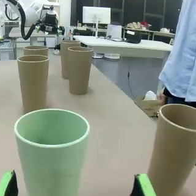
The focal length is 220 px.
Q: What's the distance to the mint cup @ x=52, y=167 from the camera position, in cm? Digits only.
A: 22.3
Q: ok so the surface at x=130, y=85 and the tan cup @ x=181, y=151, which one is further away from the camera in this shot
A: surface at x=130, y=85
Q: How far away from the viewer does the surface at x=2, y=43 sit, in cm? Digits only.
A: 264.2
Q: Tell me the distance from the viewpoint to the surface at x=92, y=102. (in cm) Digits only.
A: 72.4
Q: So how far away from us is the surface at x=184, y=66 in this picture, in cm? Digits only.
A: 73.9
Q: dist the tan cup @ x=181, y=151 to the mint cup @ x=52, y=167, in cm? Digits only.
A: 17.8
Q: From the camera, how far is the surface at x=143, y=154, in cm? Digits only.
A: 48.0
